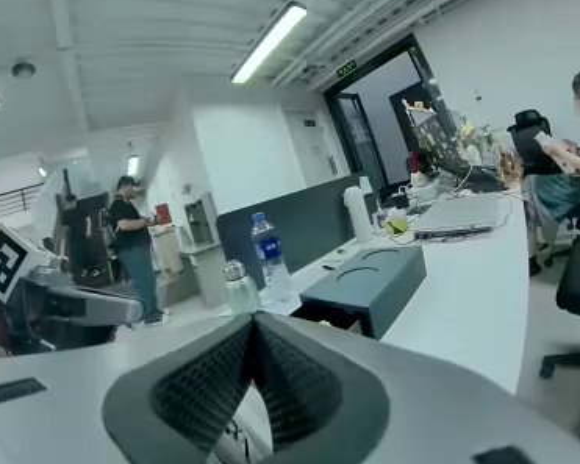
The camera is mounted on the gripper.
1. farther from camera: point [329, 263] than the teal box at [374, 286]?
yes
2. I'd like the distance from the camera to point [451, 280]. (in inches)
17.2 in
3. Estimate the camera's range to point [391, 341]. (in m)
0.342 m
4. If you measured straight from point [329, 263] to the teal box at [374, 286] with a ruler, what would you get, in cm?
38.6 cm
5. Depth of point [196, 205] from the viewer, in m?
2.857 m
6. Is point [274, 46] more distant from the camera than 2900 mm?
no
